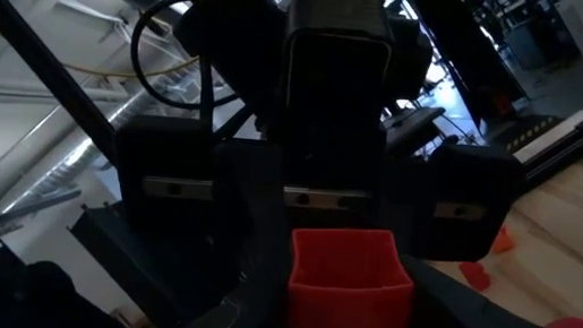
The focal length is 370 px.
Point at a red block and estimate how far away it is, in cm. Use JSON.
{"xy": [362, 299], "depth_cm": 8.5}
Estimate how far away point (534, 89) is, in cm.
378.8
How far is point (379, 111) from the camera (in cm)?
18.0
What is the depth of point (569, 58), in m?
3.743
